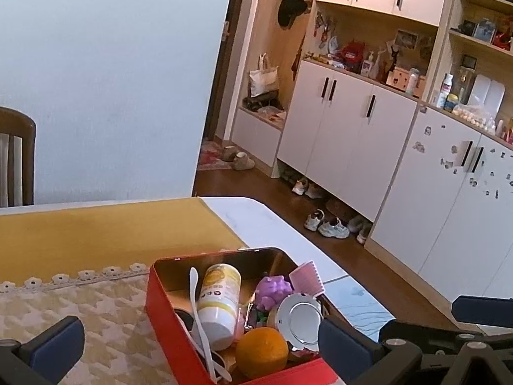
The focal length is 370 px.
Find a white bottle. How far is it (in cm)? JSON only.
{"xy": [218, 302], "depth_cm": 39.2}
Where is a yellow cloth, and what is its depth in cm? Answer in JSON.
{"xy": [7, 242], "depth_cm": 48.1}
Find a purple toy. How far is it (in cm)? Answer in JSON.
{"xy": [273, 290], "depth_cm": 43.0}
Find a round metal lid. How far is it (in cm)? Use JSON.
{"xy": [299, 320], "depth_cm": 39.3}
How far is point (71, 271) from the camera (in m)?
0.464
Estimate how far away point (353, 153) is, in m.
2.190
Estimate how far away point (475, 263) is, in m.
1.572
